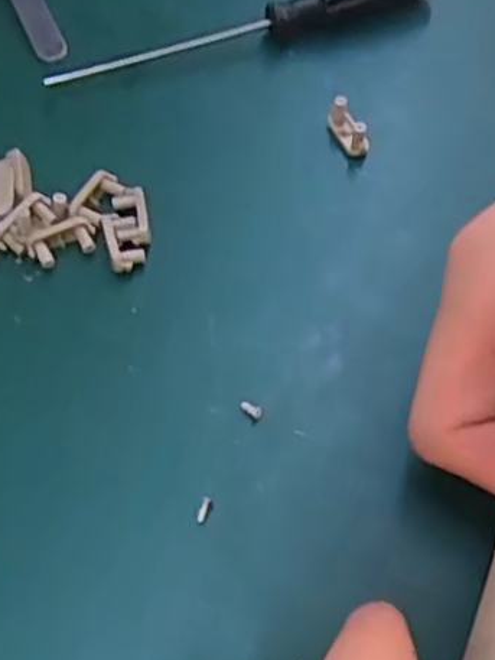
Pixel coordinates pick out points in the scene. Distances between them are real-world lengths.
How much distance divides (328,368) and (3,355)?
8.6 centimetres

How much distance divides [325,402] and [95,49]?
151 millimetres

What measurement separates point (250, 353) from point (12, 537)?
3.00 inches

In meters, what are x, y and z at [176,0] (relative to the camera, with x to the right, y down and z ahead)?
(-0.024, -0.113, 0.298)

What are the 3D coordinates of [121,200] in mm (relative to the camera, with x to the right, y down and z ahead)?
(-36, -37, 244)

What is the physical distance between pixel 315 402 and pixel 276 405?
10 mm

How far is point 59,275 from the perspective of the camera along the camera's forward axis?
0.772 ft

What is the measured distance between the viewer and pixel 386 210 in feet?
0.807

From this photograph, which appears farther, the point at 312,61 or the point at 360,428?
the point at 312,61

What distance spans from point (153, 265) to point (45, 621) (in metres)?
0.101

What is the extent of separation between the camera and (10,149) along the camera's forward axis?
0.253 m

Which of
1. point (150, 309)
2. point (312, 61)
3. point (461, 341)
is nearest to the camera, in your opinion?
point (461, 341)

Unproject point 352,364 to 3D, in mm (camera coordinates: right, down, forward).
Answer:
(28, 9, 218)

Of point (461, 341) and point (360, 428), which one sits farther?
point (360, 428)

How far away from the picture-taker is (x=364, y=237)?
0.794ft

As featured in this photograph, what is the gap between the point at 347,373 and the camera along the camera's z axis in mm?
216

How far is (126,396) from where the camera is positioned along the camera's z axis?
215 millimetres

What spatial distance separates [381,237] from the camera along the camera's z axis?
0.241 meters

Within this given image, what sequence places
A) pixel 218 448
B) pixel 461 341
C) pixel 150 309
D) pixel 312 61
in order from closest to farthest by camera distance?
pixel 461 341 → pixel 218 448 → pixel 150 309 → pixel 312 61

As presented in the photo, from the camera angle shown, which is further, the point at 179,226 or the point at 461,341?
the point at 179,226

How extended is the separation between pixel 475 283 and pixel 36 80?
164 mm

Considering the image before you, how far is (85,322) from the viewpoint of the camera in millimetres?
227

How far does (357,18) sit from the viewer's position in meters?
0.280
